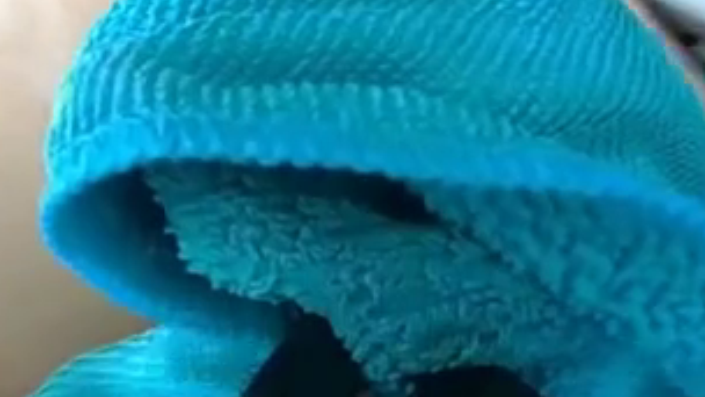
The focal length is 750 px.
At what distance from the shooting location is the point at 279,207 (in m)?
0.089

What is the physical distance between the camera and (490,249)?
0.087 m

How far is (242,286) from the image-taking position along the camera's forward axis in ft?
0.299

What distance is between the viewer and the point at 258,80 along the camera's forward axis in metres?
0.085

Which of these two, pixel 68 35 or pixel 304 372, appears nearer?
pixel 304 372

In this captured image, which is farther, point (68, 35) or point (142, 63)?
point (68, 35)

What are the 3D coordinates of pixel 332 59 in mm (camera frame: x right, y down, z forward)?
(-2, -16, 87)

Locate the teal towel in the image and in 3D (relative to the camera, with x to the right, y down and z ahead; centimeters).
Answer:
(483, 228), at (1.4, 0.3, 8.4)

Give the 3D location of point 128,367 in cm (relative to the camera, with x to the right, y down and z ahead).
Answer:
(-4.0, 3.0, 13.0)

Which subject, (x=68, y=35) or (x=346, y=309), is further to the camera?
(x=68, y=35)

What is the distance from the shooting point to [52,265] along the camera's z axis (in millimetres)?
153

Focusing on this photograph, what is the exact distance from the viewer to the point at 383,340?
0.088 meters

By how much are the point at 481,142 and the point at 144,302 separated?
1.95 inches

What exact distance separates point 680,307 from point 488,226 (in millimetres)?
26

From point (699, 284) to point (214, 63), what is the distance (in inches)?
2.41

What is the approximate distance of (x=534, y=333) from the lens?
91mm

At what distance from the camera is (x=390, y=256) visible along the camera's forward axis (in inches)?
3.44

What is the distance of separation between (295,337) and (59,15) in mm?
95
